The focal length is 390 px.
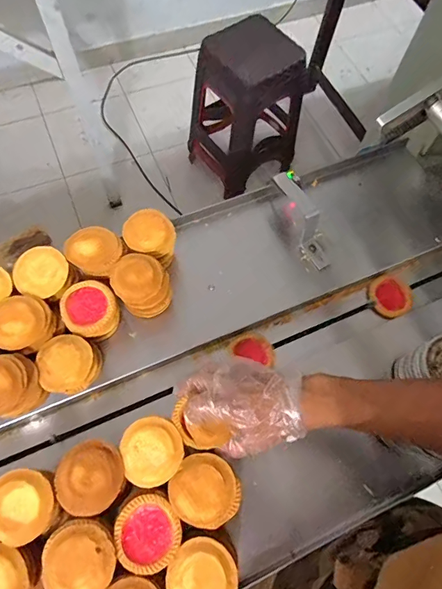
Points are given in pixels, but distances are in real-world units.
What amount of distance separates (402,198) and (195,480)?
0.703 metres

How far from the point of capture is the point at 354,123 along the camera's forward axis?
172.5cm

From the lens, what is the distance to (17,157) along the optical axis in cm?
163.2

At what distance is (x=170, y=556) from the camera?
409 millimetres

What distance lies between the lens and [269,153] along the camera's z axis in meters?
1.663

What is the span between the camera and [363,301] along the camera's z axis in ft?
2.130

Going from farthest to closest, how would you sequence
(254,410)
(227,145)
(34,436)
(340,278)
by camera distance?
1. (227,145)
2. (340,278)
3. (34,436)
4. (254,410)

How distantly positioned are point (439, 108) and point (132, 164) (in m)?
1.356

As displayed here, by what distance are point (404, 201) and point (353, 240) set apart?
0.134 m

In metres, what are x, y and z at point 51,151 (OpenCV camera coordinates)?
(-0.719, -0.607, 1.669)

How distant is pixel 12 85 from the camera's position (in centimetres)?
177.3

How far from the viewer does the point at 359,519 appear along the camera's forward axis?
0.482 metres

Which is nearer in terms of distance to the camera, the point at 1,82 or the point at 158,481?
the point at 158,481

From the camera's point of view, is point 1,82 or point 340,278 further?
point 1,82

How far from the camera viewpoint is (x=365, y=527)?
1.533ft

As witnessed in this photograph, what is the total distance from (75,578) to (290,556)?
0.248 meters

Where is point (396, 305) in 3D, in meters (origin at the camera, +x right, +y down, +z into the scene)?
(0.293, 0.018, 0.658)

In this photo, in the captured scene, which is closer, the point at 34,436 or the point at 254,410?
the point at 254,410

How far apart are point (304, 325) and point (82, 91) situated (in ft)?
3.148

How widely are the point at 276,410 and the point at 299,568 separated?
0.215 meters

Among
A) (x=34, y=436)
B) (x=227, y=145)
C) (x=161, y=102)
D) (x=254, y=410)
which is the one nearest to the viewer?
(x=254, y=410)

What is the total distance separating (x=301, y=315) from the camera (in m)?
0.631

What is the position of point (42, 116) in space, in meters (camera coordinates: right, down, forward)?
(-0.792, -0.792, 1.754)
